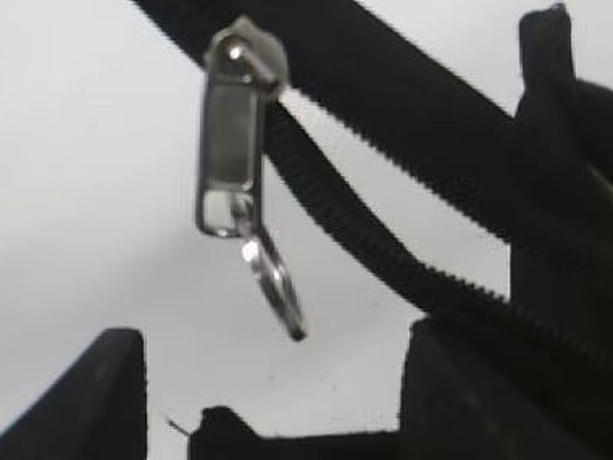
camera-to-spot at pixel <170, 73> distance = 41.7cm
3D distance between the spot at pixel <212, 359> and the spot at pixel <478, 178> = 22.8cm
the spot at pixel <189, 100> behind the spot at pixel <573, 189> (depth) = 27.8cm
the spot at pixel <44, 121> or the spot at pixel <212, 359> in front = the spot at pixel <212, 359>
